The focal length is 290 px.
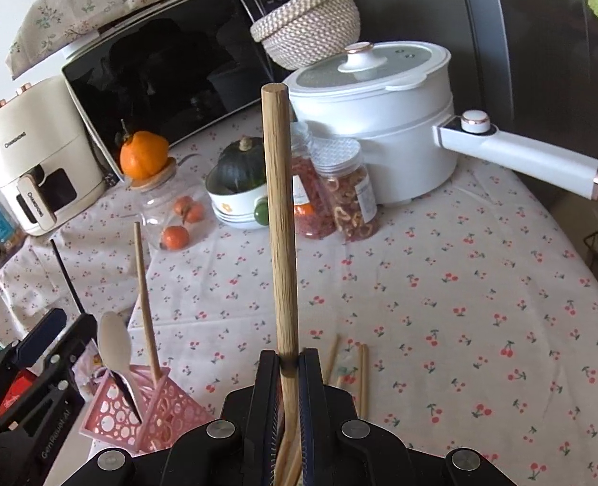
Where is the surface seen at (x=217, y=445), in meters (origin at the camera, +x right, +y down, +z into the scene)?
(-0.018, 0.044, 0.066)

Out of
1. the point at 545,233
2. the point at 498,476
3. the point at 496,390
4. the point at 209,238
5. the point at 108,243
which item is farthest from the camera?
the point at 108,243

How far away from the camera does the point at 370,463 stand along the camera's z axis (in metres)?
0.06

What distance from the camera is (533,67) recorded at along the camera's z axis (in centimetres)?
49.3

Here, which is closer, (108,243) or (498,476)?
(498,476)

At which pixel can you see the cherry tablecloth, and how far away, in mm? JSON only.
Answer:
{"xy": [457, 306], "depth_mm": 332}

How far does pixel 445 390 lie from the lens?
270mm

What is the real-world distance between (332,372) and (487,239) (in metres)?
0.24

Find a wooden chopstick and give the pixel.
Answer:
(280, 230)

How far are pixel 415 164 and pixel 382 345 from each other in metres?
0.23

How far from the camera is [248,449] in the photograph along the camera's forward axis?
0.07 meters

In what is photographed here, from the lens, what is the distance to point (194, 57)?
559 millimetres

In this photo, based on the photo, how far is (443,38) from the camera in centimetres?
54.4

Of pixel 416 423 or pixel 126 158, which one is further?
pixel 126 158

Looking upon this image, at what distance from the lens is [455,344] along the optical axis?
300 mm

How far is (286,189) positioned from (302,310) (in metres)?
0.31

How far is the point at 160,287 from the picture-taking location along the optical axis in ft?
1.65

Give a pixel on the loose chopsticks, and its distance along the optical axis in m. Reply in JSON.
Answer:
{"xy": [364, 380], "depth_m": 0.302}

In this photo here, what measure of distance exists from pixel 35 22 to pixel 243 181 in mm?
456

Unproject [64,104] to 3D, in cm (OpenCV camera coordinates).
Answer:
(-47.8, -29.4, 56.6)
